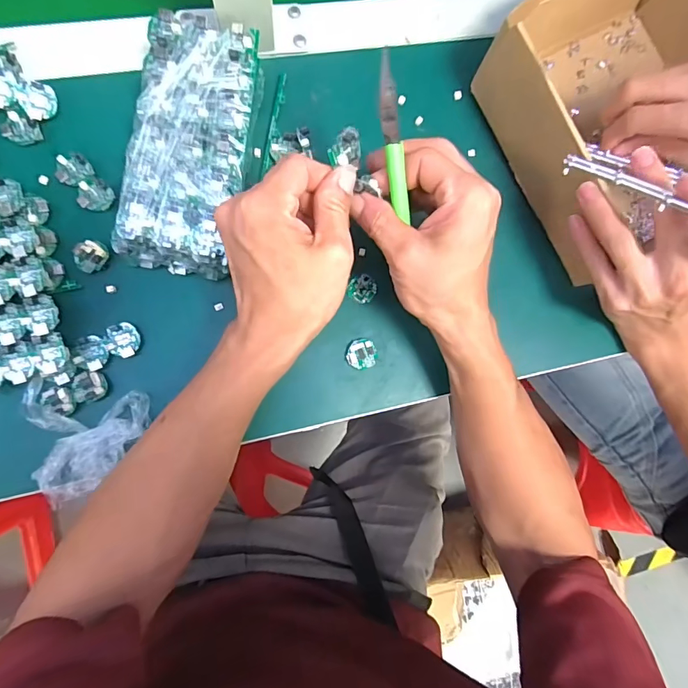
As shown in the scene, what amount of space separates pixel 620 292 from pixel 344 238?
211mm

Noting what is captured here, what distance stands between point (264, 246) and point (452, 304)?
0.122 m

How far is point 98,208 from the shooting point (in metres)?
0.332

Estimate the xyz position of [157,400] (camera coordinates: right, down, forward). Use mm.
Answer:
(-138, 43, 322)

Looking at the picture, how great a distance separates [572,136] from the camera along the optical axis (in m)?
0.298

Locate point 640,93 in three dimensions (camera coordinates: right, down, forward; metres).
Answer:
(0.220, -0.184, 0.310)

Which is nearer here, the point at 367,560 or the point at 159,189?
the point at 159,189

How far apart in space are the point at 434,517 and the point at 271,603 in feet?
0.728

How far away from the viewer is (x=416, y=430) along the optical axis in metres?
0.562

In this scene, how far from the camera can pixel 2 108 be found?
32.0cm

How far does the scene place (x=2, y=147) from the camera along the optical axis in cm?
32.7

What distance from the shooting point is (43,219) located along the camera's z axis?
0.326 meters

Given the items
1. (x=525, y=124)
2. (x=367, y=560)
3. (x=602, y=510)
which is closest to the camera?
(x=525, y=124)

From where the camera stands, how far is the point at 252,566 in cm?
44.9

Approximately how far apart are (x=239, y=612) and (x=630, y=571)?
1174mm

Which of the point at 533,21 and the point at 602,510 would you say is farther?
the point at 602,510

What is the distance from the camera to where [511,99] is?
1.084ft

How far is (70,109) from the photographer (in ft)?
1.089

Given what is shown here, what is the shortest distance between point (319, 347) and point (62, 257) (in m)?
0.200

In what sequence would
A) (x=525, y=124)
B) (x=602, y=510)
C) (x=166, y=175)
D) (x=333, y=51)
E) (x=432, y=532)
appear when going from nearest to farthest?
(x=166, y=175), (x=525, y=124), (x=333, y=51), (x=432, y=532), (x=602, y=510)

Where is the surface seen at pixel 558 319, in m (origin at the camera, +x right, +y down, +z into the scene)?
(0.196, -0.021, 0.379)

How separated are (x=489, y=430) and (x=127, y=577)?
0.257 m
